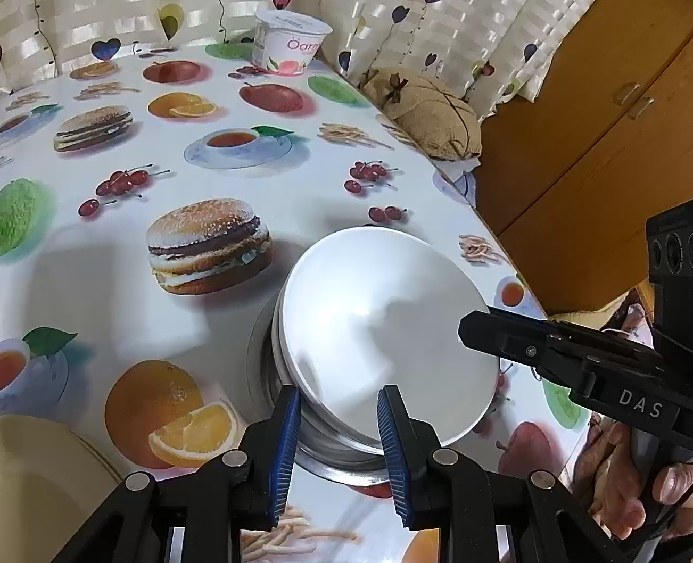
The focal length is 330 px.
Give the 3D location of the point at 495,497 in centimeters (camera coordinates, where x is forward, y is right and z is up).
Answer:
(6.1, 3.8, -5.2)

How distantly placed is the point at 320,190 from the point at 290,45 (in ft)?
0.852

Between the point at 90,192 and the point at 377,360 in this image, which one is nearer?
the point at 377,360

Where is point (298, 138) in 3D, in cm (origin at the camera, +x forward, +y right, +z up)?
(33.3, -5.1, 15.8)

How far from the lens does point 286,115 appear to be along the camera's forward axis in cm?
35.2

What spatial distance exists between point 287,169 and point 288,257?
0.105 meters

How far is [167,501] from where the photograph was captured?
0.186ft

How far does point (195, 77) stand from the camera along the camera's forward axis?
345mm

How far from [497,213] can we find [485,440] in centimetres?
97.0

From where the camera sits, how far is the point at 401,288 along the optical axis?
7.17 inches

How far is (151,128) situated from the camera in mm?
269

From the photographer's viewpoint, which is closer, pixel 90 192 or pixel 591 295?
pixel 90 192

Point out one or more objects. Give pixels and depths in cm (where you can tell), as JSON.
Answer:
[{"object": "steel bowl", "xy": [338, 447]}, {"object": "brown pouch", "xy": [427, 109], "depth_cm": 61.0}, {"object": "white bowl", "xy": [386, 340], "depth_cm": 18.0}, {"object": "yogurt tub", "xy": [290, 40], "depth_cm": 35.9}, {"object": "cream plate", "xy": [19, 499]}]

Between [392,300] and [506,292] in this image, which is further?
[506,292]

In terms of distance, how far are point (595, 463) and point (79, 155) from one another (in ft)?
4.222

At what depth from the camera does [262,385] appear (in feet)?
0.514

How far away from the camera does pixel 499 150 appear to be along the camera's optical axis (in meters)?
0.930

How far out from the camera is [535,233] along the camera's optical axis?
0.946 m
